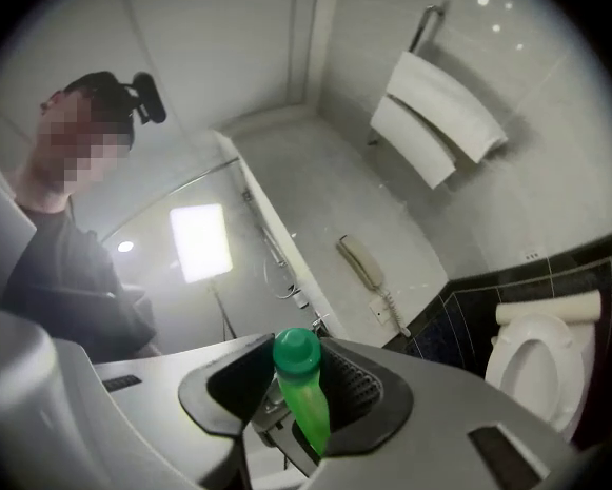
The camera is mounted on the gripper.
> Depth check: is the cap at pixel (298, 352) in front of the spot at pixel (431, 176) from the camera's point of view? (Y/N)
Y.
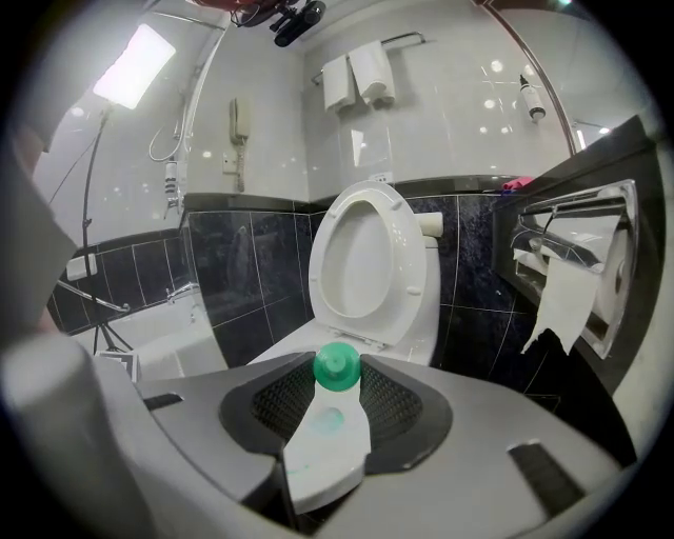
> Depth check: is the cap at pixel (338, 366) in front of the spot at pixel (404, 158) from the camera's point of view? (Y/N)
Y.
